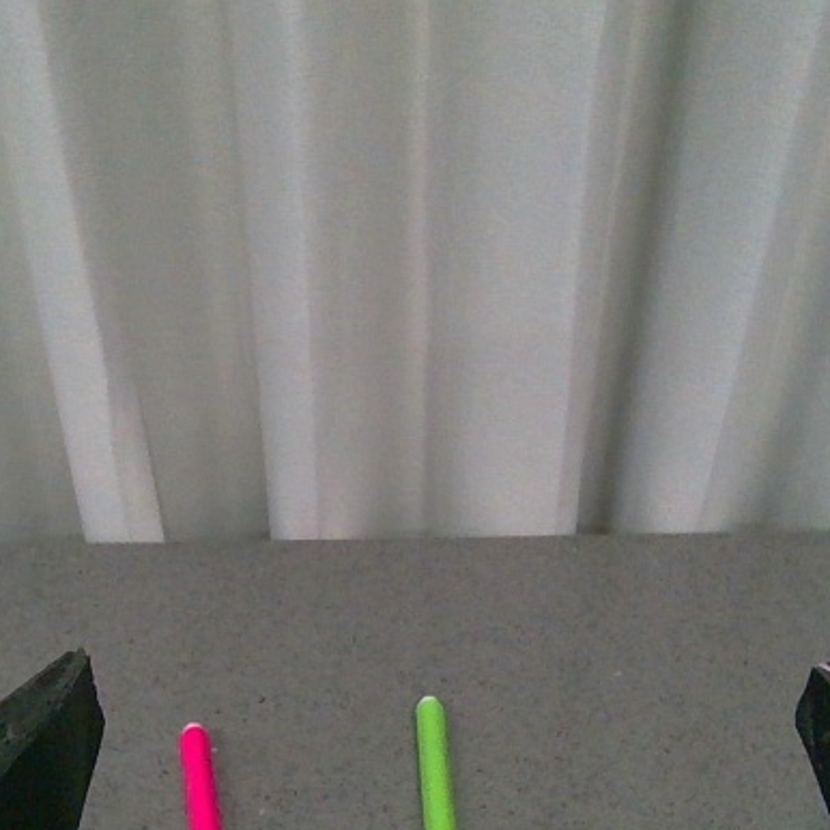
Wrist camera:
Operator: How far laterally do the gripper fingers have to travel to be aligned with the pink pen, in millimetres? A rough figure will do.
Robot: left 99 millimetres
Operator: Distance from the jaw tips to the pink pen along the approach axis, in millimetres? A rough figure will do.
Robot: 248 millimetres
